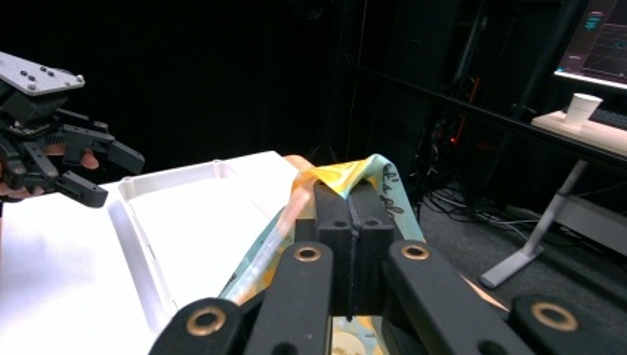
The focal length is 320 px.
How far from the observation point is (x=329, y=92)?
5.098 feet

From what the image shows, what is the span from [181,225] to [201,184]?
12.3 cm

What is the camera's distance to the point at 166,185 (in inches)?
23.28

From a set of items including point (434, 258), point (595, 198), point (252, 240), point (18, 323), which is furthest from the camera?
point (595, 198)

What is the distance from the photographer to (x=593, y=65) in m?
1.227

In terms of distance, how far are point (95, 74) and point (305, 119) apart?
3.007 ft

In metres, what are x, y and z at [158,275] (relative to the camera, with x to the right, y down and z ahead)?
(-0.204, 0.131, 0.424)

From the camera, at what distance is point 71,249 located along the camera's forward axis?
1.476 ft

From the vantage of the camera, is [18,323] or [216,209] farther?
[216,209]

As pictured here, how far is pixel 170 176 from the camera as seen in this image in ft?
1.936

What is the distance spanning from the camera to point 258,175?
67.9 cm

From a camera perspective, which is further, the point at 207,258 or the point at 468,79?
the point at 468,79

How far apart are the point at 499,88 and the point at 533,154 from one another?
1.439 feet

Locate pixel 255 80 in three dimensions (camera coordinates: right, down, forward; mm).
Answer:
(-252, -421, 1399)

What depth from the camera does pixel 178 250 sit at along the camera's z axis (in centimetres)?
47.1

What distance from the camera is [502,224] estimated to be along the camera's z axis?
179.2 centimetres

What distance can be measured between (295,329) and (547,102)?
2.019 metres
